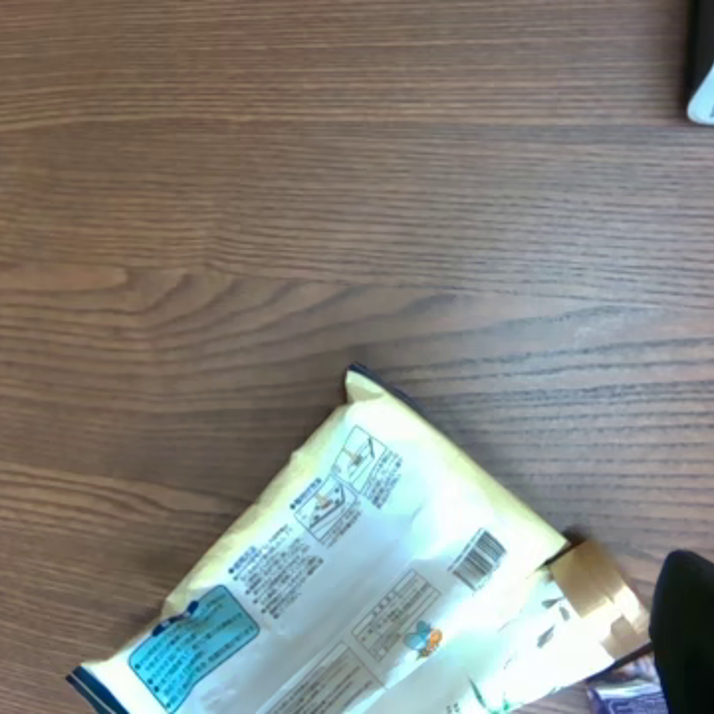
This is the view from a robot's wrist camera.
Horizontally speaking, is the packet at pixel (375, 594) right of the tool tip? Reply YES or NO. YES
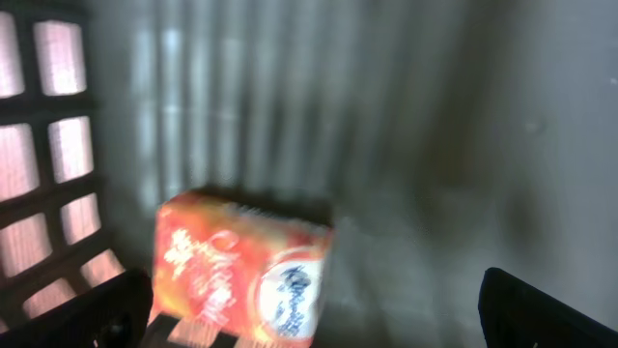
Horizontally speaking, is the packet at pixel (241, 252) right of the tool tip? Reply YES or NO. NO
